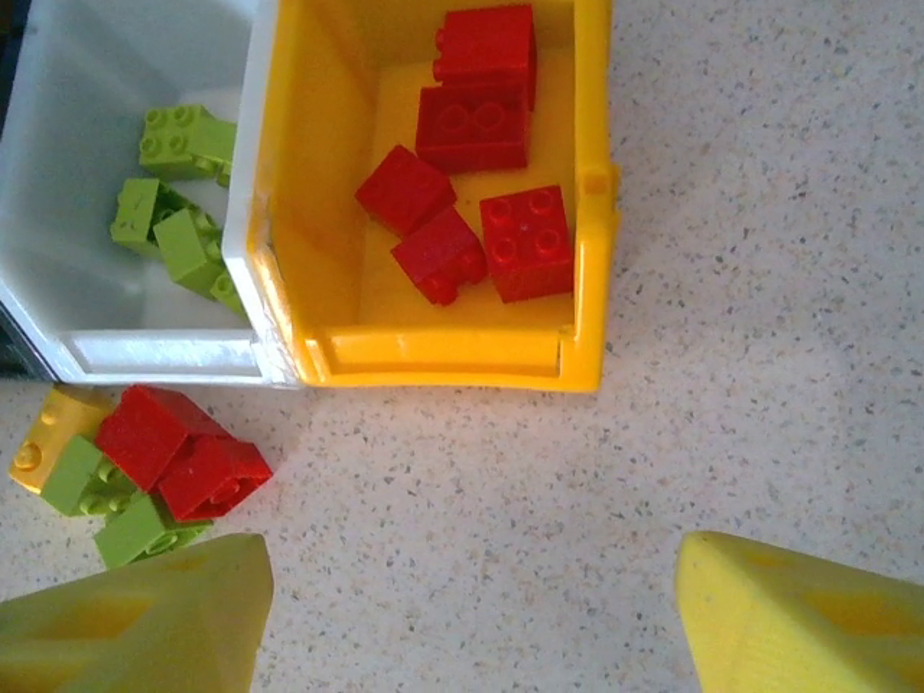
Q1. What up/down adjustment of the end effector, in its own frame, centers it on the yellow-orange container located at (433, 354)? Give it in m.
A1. 0.023 m down

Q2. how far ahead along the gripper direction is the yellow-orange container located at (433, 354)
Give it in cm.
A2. 12.4 cm

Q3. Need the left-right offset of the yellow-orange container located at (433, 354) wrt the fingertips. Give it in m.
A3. 0.013 m to the left

